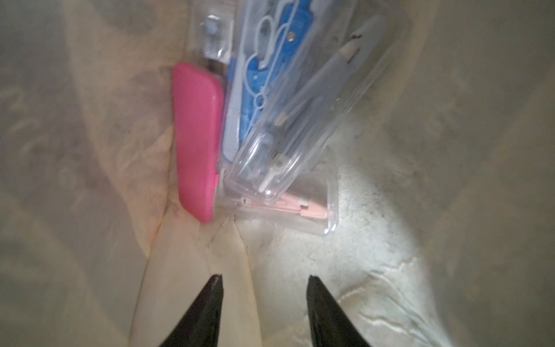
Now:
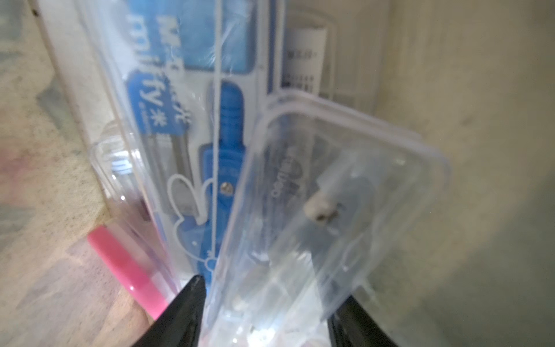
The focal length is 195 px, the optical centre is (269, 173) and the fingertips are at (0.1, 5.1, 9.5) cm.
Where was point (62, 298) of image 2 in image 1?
[145, 98]
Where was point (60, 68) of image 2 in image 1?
out of view
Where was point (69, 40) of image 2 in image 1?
out of view
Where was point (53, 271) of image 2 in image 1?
[149, 75]
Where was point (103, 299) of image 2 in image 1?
[159, 124]
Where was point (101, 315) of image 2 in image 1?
[155, 133]
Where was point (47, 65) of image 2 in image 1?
out of view
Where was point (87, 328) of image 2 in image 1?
[146, 135]
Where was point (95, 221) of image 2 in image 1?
[177, 61]
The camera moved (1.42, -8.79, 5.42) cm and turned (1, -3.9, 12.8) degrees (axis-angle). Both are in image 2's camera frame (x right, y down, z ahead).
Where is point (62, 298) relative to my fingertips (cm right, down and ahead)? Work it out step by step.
Match in image 1: (145, 98)
Lens distortion: small, but non-square pixels can throw off triangulation
Depth by eye ≈ 10.8 cm
Right of the camera ≈ -11.5 cm
Down from the camera ≈ 6.5 cm
From the fingertips = (right, down, depth) − fingertips = (-11.5, 6.5, 10.8) − (0.1, 5.1, 9.5) = (-11.6, 1.4, 1.3) cm
Would closing now pinch that exact spot? no
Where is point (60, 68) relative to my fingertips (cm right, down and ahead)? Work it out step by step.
Match in image 1: out of view, so can't triangulate
Depth by eye ≈ 8.6 cm
Right of the camera ≈ -9.2 cm
Down from the camera ≈ -4.3 cm
From the fingertips = (right, down, depth) − fingertips = (-9.2, -4.3, 8.6) − (0.1, 5.1, 9.5) = (-9.3, -9.4, -0.9) cm
Would closing now pinch that exact spot? no
